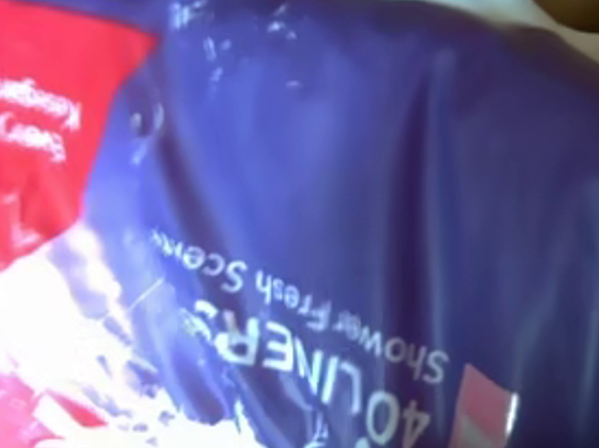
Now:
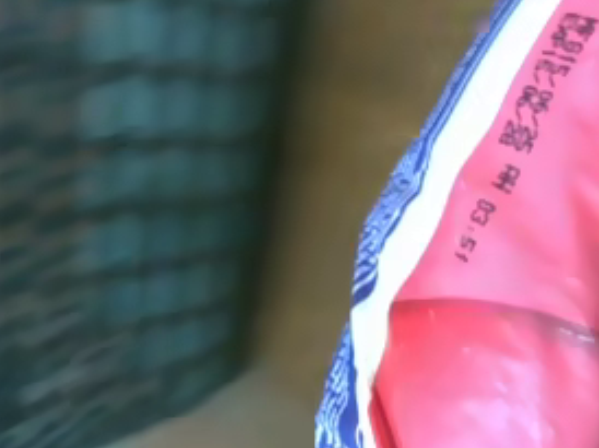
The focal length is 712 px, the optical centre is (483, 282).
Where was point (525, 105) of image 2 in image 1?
moved
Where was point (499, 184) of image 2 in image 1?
moved
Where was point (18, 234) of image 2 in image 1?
out of view
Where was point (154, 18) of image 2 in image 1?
out of view
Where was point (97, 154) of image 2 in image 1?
out of view
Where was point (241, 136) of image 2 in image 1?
out of view
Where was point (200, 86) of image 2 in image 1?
out of view
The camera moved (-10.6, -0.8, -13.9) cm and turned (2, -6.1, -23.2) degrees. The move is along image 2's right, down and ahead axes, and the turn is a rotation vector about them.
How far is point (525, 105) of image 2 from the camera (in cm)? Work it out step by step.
In image 1: it moved, so can't triangulate
Depth ≈ 8.4 cm
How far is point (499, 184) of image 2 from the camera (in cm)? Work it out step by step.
In image 1: it moved, so can't triangulate
Depth ≈ 8.2 cm
